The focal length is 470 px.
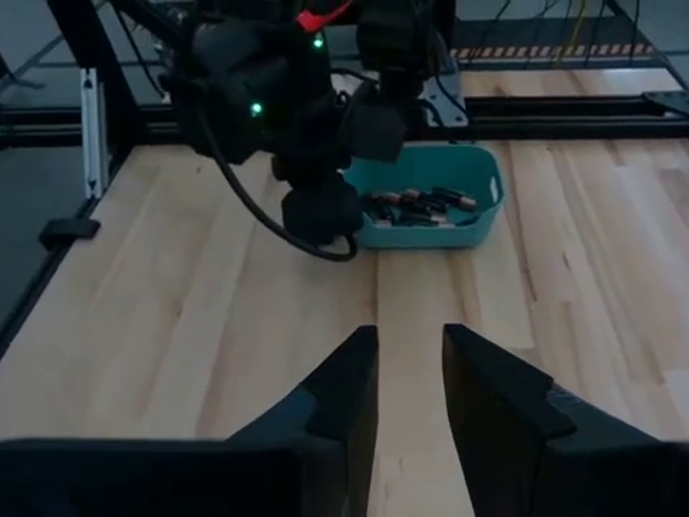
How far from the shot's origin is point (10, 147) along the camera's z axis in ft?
2.150

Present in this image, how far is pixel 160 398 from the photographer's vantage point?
1.250ft

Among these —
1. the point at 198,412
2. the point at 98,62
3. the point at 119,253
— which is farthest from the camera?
the point at 98,62

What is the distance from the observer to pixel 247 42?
29.3 cm

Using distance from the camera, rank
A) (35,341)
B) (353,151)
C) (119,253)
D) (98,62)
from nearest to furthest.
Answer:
(353,151)
(35,341)
(119,253)
(98,62)

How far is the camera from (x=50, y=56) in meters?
2.970

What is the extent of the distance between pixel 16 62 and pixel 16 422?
3.412 meters

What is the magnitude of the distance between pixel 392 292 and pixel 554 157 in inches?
11.39

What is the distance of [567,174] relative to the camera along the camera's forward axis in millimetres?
536

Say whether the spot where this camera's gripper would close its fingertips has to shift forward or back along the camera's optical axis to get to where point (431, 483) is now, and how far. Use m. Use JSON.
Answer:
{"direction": "forward", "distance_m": 0.214}

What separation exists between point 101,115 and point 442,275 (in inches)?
17.66

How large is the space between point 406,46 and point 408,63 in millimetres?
35

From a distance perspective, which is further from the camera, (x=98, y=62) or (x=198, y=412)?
(x=98, y=62)

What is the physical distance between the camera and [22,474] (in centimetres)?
3.7

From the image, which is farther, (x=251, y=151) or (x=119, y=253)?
(x=119, y=253)

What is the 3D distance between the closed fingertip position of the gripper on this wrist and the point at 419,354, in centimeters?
29.4

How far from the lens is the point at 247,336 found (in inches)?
16.39

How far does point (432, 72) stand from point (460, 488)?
0.445 m

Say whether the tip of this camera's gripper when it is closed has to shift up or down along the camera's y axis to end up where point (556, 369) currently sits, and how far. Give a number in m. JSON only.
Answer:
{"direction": "down", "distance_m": 0.071}

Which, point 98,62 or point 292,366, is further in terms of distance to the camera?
point 98,62

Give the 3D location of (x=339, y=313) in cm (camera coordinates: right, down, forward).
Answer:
(-0.4, 5.0, 42.5)

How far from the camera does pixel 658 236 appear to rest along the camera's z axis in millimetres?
461

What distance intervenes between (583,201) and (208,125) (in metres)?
0.405

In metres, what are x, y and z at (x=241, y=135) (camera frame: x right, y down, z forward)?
(-0.066, -0.079, 0.304)

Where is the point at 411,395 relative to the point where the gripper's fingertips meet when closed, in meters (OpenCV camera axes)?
(0.039, 0.089, 0.258)

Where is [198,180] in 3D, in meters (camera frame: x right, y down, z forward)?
(-0.177, -0.095, 0.576)

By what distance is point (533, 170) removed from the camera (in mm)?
546
